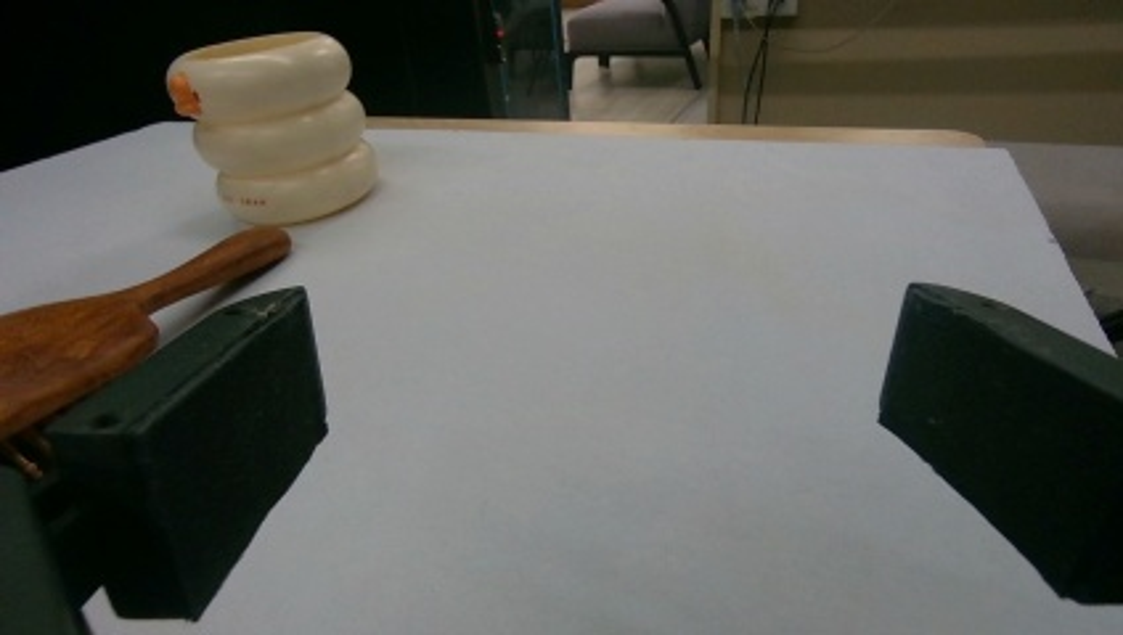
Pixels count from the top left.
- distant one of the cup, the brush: The cup.
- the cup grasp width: 0.097 m.
